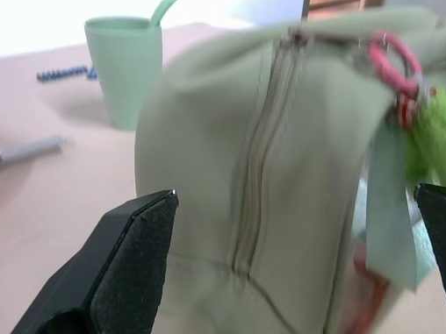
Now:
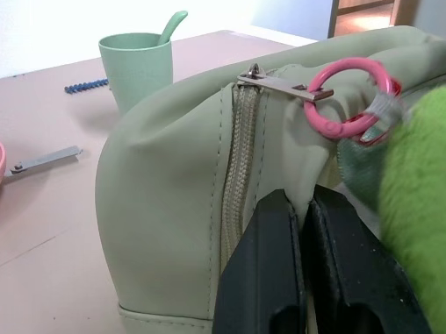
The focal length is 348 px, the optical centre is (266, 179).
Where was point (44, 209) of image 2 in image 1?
[32, 202]
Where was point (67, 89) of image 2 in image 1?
[39, 76]
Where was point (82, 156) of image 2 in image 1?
[67, 146]
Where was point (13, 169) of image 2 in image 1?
out of view
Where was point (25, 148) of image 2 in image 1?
out of view
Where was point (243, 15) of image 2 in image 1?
[217, 6]
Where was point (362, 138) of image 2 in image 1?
moved
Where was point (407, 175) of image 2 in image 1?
moved
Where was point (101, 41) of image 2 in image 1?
[85, 24]
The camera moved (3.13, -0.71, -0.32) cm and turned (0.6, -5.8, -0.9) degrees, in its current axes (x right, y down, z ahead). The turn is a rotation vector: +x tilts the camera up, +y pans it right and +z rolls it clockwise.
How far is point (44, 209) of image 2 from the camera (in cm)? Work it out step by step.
In image 1: (32, 202)
Lens distortion: too large to triangulate
Depth ~ 28.8 cm
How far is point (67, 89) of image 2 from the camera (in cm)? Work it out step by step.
In image 1: (39, 76)
Lens distortion: small
Without the rotation = (39, 76) rotated by (-0.6, 5.8, 0.9) degrees = (88, 83)
Parallax in x = 88 - 67 = 21 px
Pixels from centre = 88 - 266 = -178 px
Depth = (focal length * move right - pixels from centre * move ahead) / parallax = (348 * 3.13 - (-178) * (-0.32)) / 21 = (1089.24 - 56.96) / 21 = 1032.28 / 21 = 49.2 cm
